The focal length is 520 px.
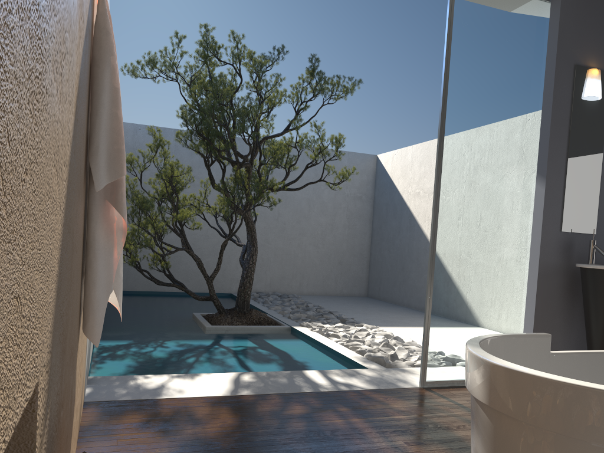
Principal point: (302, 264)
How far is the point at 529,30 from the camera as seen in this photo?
3951 millimetres

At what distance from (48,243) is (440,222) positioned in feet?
10.5

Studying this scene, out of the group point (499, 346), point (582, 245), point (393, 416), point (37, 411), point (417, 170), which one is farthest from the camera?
point (417, 170)

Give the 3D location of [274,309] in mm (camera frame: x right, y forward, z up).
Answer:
(-392, 7461, -652)

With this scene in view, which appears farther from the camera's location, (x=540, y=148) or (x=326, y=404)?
(x=540, y=148)

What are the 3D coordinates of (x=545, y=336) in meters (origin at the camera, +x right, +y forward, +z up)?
(0.94, 2.02, -0.28)

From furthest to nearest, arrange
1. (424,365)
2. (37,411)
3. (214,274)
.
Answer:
(214,274) > (424,365) > (37,411)

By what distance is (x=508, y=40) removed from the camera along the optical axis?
389cm

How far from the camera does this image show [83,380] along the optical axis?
9.25 ft

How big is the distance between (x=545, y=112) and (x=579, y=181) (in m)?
0.60

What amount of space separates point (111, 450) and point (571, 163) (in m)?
3.74

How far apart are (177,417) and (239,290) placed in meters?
3.45

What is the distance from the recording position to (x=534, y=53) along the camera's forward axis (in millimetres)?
3977

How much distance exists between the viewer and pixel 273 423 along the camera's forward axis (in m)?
2.88

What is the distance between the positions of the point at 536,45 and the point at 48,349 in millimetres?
4156

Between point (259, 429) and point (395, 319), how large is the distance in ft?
15.7

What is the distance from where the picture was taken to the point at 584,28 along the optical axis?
398 cm

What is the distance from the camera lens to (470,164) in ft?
12.6

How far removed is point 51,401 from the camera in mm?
1153

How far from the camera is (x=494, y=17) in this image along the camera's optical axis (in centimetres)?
384

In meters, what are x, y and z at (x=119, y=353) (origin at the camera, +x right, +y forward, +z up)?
(-1.57, 4.50, -0.76)

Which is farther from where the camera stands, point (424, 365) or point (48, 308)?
point (424, 365)
